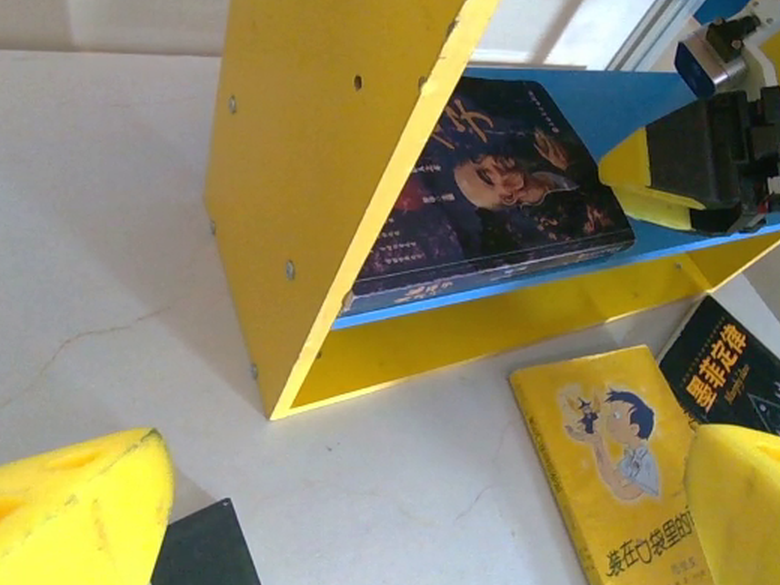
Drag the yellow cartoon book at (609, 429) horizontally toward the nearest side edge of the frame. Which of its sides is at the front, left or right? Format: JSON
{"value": "right"}
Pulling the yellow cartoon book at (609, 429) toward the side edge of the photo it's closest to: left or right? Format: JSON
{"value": "right"}
